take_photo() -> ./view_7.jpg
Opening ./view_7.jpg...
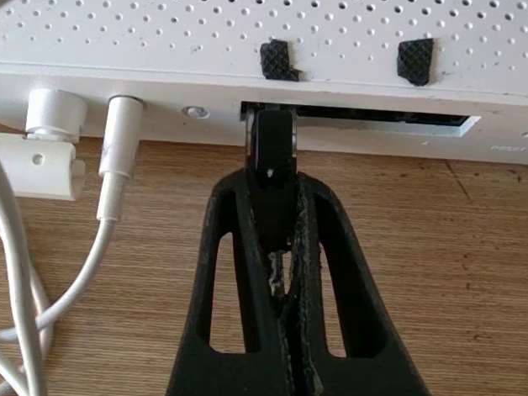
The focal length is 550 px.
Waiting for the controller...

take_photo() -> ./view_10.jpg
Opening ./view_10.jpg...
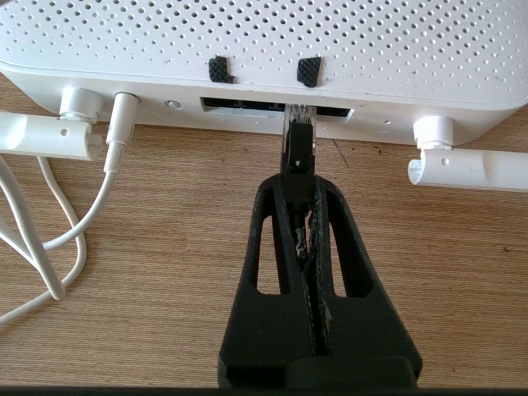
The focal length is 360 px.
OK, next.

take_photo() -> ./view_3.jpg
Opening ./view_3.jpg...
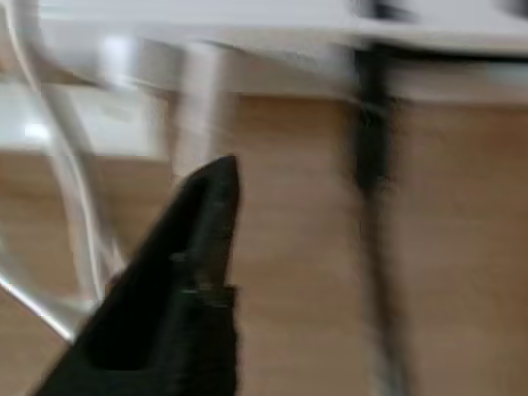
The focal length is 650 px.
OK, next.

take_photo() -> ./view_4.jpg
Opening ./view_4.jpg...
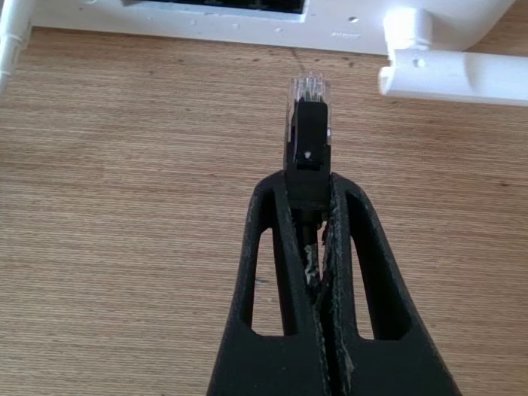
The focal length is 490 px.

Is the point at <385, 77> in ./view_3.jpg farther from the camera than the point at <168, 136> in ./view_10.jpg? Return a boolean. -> False
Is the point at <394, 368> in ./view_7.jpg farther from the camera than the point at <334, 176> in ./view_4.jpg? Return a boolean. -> False
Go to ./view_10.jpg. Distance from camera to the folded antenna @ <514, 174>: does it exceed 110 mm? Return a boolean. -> True
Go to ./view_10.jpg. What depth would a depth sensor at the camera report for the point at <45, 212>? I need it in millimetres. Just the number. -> 157
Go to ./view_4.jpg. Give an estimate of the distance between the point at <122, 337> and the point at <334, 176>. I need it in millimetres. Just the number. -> 87
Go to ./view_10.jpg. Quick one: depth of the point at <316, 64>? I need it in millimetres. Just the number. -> 134
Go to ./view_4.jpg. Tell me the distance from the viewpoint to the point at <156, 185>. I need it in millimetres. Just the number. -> 170
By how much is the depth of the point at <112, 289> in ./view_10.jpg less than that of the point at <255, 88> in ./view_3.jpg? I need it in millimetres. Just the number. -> 26
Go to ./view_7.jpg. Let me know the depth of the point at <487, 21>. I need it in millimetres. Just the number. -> 140
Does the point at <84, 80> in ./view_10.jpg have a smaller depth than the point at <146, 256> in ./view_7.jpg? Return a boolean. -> True
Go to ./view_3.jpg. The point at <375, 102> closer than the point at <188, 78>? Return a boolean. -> True
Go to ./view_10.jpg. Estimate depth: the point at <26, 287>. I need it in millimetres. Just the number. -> 149
